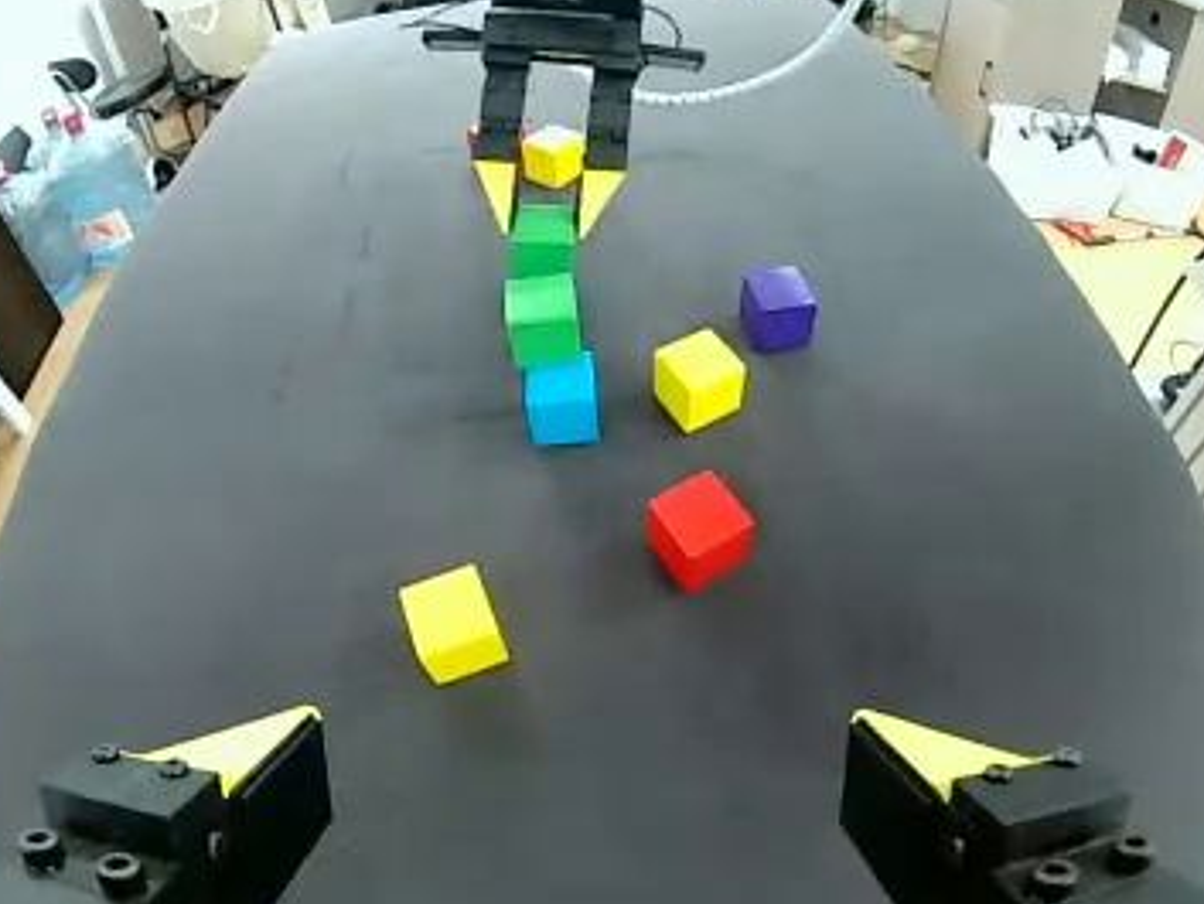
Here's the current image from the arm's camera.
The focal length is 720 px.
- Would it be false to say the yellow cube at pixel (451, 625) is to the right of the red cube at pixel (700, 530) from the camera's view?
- yes
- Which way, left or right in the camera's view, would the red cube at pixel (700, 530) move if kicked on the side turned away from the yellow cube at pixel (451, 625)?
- left
